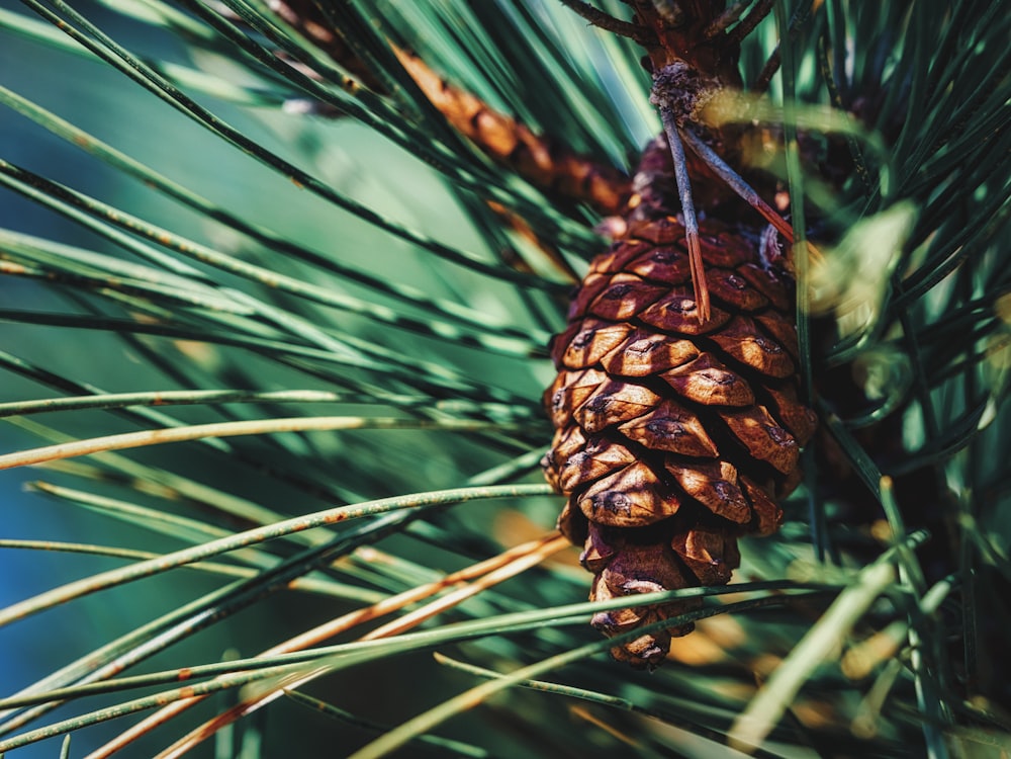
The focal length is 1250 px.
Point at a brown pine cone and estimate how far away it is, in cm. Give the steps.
Pixel: (672, 410)
Endpoints: (648, 665), (664, 143)
Span in the image = sqrt((664 - 648)**2 + (665 - 143)**2) = 522 px
Real span ~ 7.2 cm
Depth = focal length * real span / span in the image = 1250 * 7.2 / 522 = 17.2 cm
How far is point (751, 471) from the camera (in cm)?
17.3
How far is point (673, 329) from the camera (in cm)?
17.4
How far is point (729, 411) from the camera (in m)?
0.170
